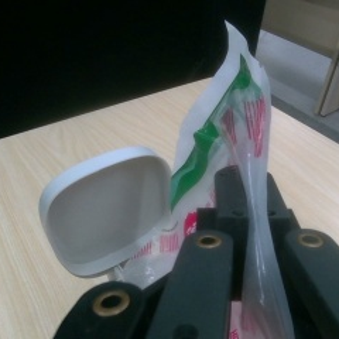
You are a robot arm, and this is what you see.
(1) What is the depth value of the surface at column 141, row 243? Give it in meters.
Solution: about 0.207 m
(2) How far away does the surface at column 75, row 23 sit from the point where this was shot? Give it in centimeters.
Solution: about 67.9 cm
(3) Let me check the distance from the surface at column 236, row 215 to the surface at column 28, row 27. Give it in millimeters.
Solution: about 677 mm
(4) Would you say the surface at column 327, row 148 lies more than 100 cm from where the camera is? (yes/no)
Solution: no
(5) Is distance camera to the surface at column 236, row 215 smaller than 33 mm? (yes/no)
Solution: no
